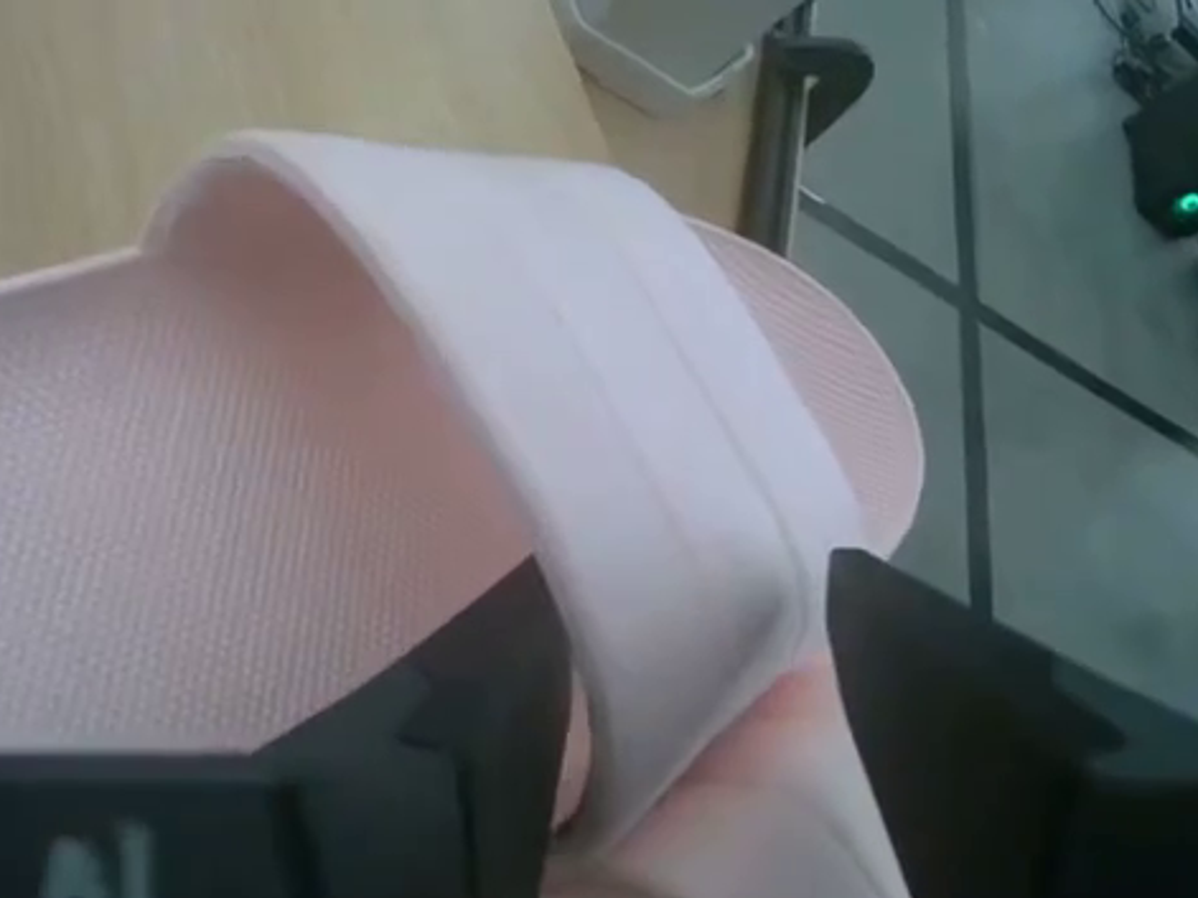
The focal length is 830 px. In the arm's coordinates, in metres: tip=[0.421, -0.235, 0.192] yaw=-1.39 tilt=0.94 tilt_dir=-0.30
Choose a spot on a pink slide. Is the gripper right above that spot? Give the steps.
Pink slide: at (571, 367)
Where the gripper would land: (686, 597)
Offset right in the image ≈ -0.026 m
Offset up in the image ≈ 0.020 m
Image right, in the arm's axes = (cos(yaw), sin(yaw)) = (cos(-1.39), sin(-1.39)) = (0.180, -0.984)
Image up, in the arm's axes = (-sin(yaw), cos(yaw)) = (0.984, 0.180)
Move = offset right × image right + offset up × image up = -0.026 × (0.180, -0.984) + 0.020 × (0.984, 0.180) = (0.015, 0.029) m
Goal = tip + move = (0.421, -0.235) + (0.015, 0.029) = (0.436, -0.206) m
Distance to move = √(0.015² + 0.029²) = 0.033 m
Lined up (within 0.02 m)? 0.033 ≥ 0.02, so no
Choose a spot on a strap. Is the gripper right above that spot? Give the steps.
Strap: at (548, 276)
Where the gripper would land: (686, 597)
Offset right in the image ≈ -0.027 m
Offset up in the image ≈ 0.033 m
Image right, in the arm's axes = (cos(yaw), sin(yaw)) = (cos(-1.39), sin(-1.39)) = (0.180, -0.984)
Image up, in the arm's axes = (-sin(yaw), cos(yaw)) = (0.984, 0.180)
Move = offset right × image right + offset up × image up = -0.027 × (0.180, -0.984) + 0.033 × (0.984, 0.180) = (0.028, 0.033) m
Goal = tip + move = (0.421, -0.235) + (0.028, 0.033) = (0.449, -0.202) m
Distance to move = √(0.028² + 0.033²) = 0.043 m
Lined up (within 0.02 m)? 0.043 ≥ 0.02, so no
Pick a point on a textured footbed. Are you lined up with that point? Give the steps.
Textured footbed: at (146, 520)
Where the gripper would land: (686, 597)
Offset right in the image ≈ -0.063 m
Offset up in the image ≈ 0.005 m
Image right, in the arm's axes = (cos(yaw), sin(yaw)) = (cos(-1.39), sin(-1.39)) = (0.180, -0.984)
Image up, in the arm's axes = (-sin(yaw), cos(yaw)) = (0.984, 0.180)
Move = offset right × image right + offset up × image up = -0.063 × (0.180, -0.984) + 0.005 × (0.984, 0.180) = (-0.006, 0.063) m
Goal = tip + move = (0.421, -0.235) + (-0.006, 0.063) = (0.415, -0.172) m
Distance to move = √((-0.006)² + 0.063²) = 0.063 m
Lined up (within 0.02 m)? 0.063 ≥ 0.02, so no
